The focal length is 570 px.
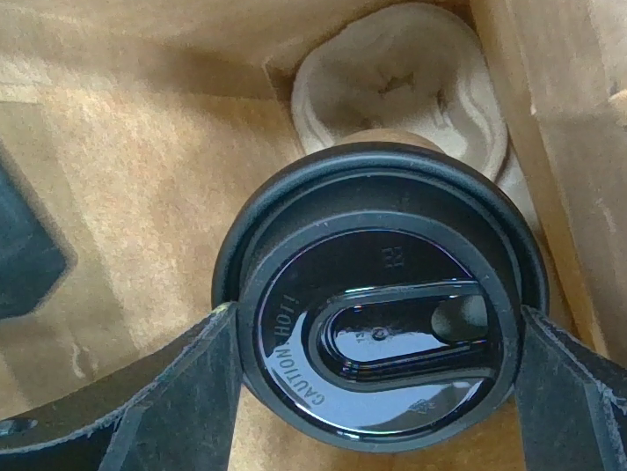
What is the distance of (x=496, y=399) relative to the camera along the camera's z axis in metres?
0.14

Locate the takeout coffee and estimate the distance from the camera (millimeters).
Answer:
(382, 281), 131 millimeters

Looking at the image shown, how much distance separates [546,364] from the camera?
0.11 metres

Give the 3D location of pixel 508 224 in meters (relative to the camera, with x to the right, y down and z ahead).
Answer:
(0.047, -0.003, 0.134)

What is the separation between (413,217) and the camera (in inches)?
4.87

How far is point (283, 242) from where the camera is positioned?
12.8cm

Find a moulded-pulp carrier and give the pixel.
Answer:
(395, 62)

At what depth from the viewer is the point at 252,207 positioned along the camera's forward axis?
0.455 ft

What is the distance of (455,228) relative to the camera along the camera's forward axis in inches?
4.88

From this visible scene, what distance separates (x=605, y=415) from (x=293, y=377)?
77 mm

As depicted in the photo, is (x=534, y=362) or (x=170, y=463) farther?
(x=534, y=362)

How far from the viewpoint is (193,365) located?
109 millimetres

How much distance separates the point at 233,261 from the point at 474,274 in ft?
0.19

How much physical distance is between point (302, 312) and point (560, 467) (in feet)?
0.21

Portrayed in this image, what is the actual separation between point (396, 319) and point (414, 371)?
15 mm

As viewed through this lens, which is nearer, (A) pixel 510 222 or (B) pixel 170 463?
(B) pixel 170 463

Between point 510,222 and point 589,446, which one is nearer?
point 589,446

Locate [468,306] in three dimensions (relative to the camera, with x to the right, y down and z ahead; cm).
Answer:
(3.6, 1.7, 13.0)

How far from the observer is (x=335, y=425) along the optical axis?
0.14m
